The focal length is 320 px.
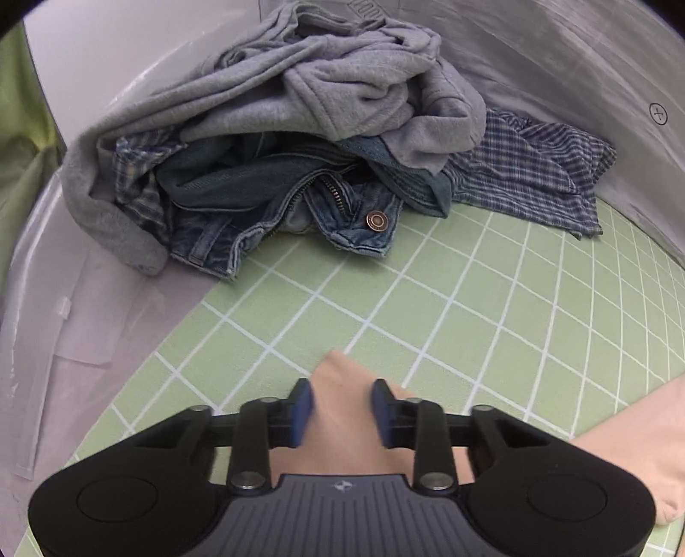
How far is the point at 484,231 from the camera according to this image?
24.9 centimetres

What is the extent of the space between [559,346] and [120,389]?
0.300 m

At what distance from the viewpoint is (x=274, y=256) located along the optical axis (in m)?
0.226

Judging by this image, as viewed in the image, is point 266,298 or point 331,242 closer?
point 266,298

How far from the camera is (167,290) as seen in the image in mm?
209

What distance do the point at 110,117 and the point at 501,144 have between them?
0.331 metres

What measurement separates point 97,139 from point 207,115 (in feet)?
0.219

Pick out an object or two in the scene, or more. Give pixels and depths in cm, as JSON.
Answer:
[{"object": "grey sweatshirt", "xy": [326, 99], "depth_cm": 13.5}, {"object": "plaid shirt", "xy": [535, 172], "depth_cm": 26.3}]

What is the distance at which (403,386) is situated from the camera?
0.575 ft

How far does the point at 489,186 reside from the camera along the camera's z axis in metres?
0.277

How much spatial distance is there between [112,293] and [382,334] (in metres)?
0.207

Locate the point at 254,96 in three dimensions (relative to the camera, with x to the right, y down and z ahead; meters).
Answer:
(-0.049, -0.122, 0.145)

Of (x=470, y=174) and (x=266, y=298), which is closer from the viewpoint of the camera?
(x=266, y=298)

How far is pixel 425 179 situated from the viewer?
211 mm

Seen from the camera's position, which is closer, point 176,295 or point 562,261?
point 176,295

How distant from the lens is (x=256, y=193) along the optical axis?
0.644ft

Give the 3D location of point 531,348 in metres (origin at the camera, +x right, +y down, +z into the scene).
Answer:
(0.129, 0.024, 0.188)

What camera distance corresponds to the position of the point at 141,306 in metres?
0.201
